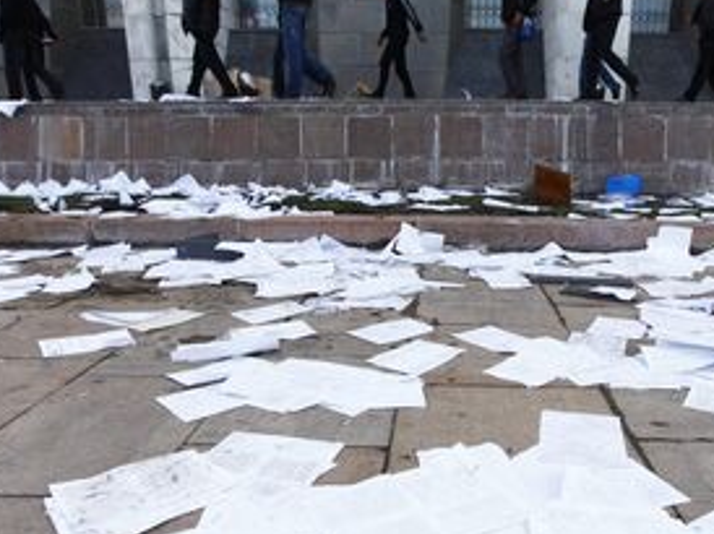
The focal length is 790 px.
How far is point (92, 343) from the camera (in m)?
3.232
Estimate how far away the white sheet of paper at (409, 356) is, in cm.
307.0
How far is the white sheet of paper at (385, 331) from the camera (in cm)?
343.2
